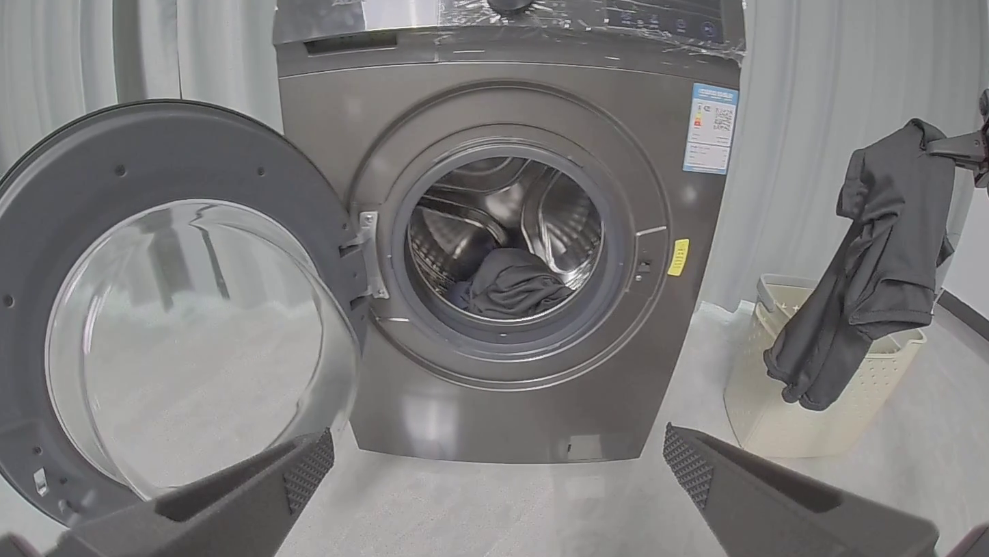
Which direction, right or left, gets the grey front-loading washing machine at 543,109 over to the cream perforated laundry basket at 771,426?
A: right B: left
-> A
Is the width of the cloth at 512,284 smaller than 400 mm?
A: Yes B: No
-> A
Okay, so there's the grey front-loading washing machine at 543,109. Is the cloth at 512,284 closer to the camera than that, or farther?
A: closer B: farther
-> B
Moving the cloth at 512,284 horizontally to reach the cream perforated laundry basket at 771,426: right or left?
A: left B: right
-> B
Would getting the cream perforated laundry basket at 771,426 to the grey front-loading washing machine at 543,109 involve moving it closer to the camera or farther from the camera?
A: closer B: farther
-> A
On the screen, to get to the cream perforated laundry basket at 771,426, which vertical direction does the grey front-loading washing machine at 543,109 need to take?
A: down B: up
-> A
